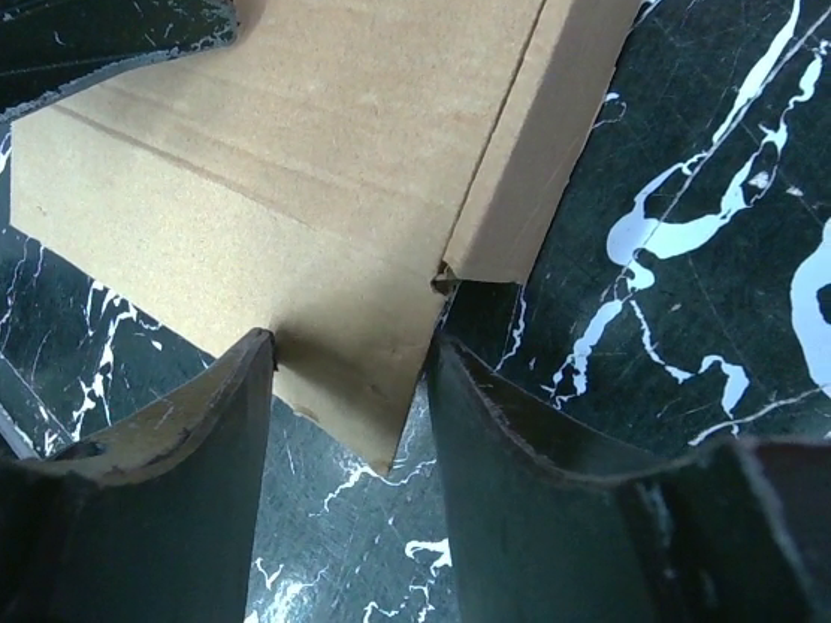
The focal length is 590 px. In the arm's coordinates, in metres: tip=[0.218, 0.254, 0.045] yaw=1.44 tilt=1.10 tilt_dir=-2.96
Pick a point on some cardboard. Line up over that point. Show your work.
Cardboard: pixel (287, 181)
Spot straight below the gripper: (351, 347)
Gap right in the picture ~ -0.005 m
Gap up in the picture ~ 0.039 m
Picture right, in the arm's axes = (cos(yaw), sin(yaw)) = (cos(1.44), sin(1.44)) = (0.130, 0.991)
Picture up, in the arm's axes = (-sin(yaw), cos(yaw)) = (-0.991, 0.130)
Move = gap right * picture right + gap up * picture up = -0.005 * (0.130, 0.991) + 0.039 * (-0.991, 0.130) = (-0.039, 0.000) m
New position = tip + move = (0.218, 0.254) + (-0.039, 0.000) = (0.179, 0.254) m
Distance to move = sqrt((-0.039)**2 + 0.000**2) = 0.039 m
Lined up already (within 0.02 m)? 0.039 >= 0.02, so no
